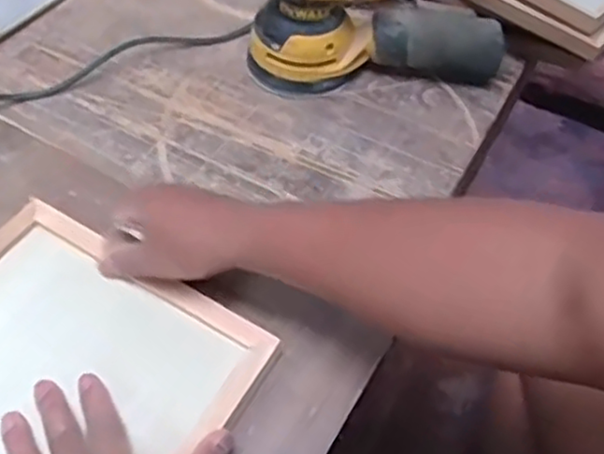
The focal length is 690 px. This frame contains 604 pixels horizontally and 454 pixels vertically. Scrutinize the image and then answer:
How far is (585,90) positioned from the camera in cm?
209.1

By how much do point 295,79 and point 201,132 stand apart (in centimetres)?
11.2

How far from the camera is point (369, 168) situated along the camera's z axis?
656 millimetres

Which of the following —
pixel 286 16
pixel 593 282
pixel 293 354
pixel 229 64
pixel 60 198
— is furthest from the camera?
pixel 229 64

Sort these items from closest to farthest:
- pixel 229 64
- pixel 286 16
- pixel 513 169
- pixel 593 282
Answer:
pixel 593 282
pixel 286 16
pixel 229 64
pixel 513 169

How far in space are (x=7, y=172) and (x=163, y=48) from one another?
0.217m

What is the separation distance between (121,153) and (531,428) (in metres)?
0.436

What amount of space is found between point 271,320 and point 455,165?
0.247 m

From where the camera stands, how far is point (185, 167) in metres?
0.646

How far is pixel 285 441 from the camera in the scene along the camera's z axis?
1.638 feet

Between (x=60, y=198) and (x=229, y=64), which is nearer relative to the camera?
(x=60, y=198)

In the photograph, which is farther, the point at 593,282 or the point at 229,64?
the point at 229,64

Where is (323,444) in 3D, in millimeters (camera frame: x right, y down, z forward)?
(16, 150, 495)

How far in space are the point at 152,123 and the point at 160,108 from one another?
0.024 m

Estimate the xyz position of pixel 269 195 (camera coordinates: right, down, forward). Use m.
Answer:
(-0.029, -0.030, 0.634)

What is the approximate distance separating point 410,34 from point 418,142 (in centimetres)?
11.1

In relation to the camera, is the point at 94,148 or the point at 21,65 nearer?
the point at 94,148

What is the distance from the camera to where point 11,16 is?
2.479 feet

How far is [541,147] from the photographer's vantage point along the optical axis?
2.059 m

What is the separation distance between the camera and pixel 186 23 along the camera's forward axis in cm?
77.7

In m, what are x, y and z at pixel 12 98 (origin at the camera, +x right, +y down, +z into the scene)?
(-0.288, -0.128, 0.689)

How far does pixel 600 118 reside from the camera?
6.883 feet

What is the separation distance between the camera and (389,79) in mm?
725
